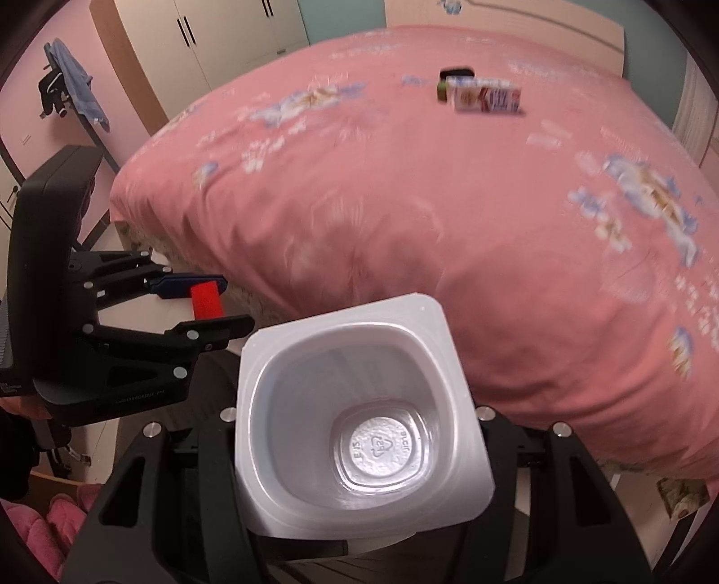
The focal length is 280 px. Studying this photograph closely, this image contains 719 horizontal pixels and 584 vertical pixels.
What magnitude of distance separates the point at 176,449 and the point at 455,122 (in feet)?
1.326

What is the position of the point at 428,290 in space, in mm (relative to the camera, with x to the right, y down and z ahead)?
(56, -3, 208)

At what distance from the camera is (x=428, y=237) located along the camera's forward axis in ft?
0.672

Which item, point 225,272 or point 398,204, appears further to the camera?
point 225,272

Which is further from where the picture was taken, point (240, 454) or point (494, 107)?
point (494, 107)

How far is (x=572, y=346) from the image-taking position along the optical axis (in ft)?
0.516

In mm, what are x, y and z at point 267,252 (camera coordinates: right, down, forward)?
(-93, -44, 277)

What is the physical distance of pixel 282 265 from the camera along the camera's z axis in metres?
0.274

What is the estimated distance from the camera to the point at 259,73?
2.399ft

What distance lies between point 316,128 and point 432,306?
0.333 m

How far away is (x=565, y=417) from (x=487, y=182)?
22.3 cm

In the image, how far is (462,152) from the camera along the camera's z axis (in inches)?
9.77

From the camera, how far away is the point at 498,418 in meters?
0.073

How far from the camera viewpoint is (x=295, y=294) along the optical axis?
11.40 inches

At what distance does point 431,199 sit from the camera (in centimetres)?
21.5

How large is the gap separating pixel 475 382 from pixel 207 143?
21.04 inches
